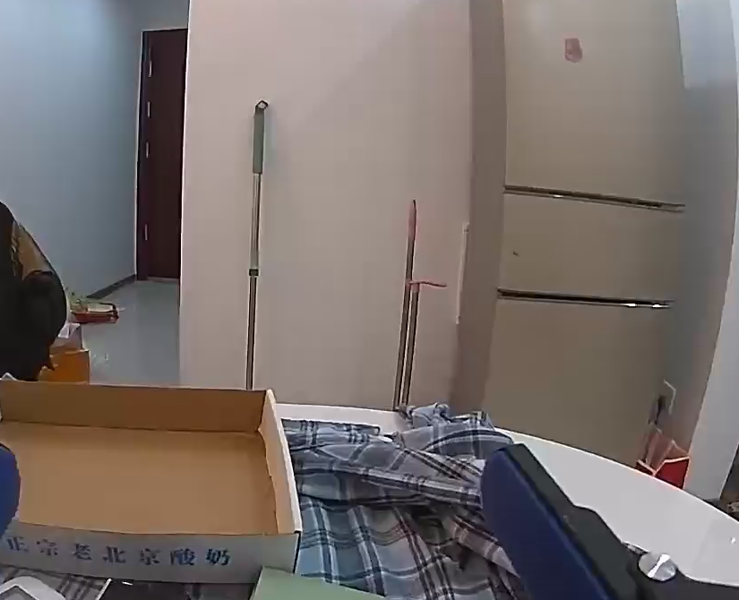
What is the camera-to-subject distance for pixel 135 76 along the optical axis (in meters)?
3.995

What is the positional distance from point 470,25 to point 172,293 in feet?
10.391

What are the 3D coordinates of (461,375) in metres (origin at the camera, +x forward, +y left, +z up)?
(1.673, -0.288, -0.230)

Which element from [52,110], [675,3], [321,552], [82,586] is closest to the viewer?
[82,586]

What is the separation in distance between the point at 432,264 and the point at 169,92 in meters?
3.355

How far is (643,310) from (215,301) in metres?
1.325

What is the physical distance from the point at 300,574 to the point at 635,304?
1.277m

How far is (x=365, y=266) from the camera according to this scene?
1.770 metres

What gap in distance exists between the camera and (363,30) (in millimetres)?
1631

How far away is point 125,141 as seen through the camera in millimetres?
3955

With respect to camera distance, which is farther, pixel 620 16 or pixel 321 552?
pixel 620 16

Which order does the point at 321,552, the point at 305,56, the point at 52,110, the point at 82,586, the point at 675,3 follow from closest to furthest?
1. the point at 82,586
2. the point at 321,552
3. the point at 675,3
4. the point at 305,56
5. the point at 52,110

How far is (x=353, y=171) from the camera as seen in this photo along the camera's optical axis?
1717 mm

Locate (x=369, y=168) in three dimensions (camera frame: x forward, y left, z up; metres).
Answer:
(1.716, -0.008, 0.413)

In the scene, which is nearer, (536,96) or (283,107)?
(536,96)

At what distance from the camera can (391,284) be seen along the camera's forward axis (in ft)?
5.843

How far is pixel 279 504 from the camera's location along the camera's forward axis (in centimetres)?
32.8

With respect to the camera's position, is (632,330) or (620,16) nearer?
(620,16)

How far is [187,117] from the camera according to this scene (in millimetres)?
1675

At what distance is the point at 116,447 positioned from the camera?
385mm

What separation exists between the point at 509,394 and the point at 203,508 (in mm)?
1142

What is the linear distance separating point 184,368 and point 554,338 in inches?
48.28

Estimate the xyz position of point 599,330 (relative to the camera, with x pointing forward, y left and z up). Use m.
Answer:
(1.335, -0.600, -0.078)
